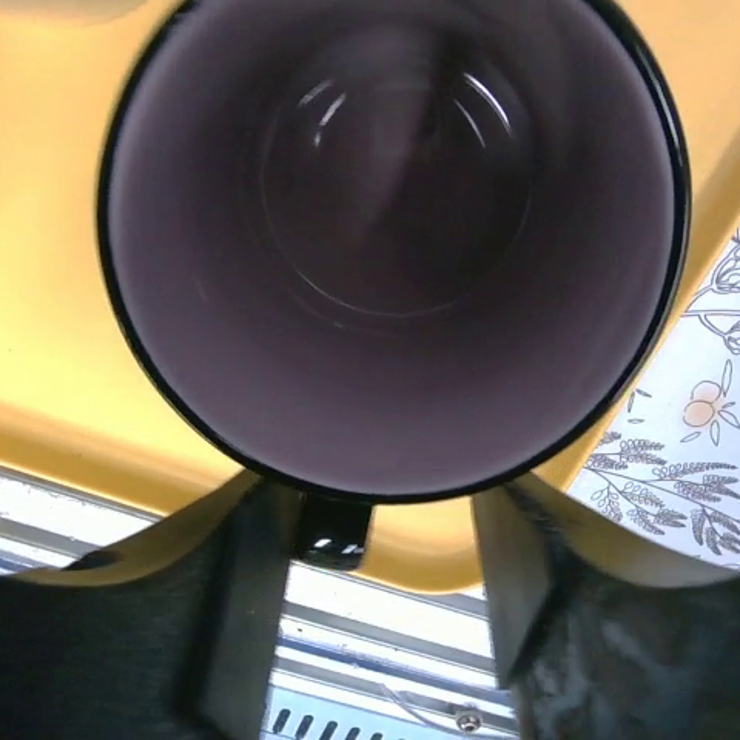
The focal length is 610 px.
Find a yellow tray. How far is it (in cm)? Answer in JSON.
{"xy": [16, 373], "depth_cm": 19.6}
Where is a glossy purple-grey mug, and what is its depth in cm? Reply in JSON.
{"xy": [395, 219], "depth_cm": 15.9}
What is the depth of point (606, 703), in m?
0.064
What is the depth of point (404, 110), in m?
0.149
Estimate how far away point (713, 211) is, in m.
0.167
